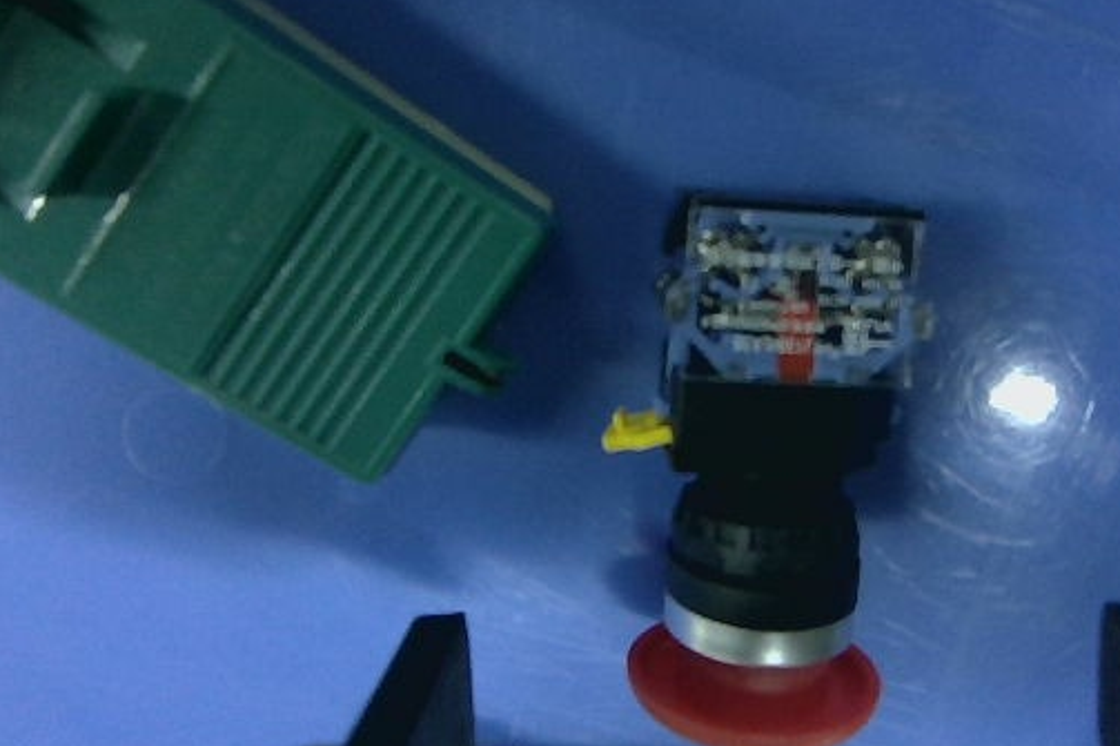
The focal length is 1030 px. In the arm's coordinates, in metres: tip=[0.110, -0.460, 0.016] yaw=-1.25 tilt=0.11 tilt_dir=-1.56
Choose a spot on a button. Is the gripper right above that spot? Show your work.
Button: at (778, 459)
Where the gripper would land: (776, 632)
Gap right in the picture ≈ -0.001 m
Gap up in the picture ≈ 0.032 m
Picture right, in the arm's axes = (cos(yaw), sin(yaw)) = (cos(-1.25), sin(-1.25)) = (0.315, -0.949)
Picture up, in the arm's axes = (-sin(yaw), cos(yaw)) = (0.949, 0.315)
Move = gap right · picture right + gap up · picture up = -0.001 · (0.315, -0.949) + 0.032 · (0.949, 0.315) = (0.030, 0.011) m
New position = tip + move = (0.110, -0.460) + (0.030, 0.011) = (0.140, -0.449) m
Distance to move = √(0.030² + 0.011²) = 0.032 m
Lined up (within 0.02 m)? 0.032 ≥ 0.02, so no
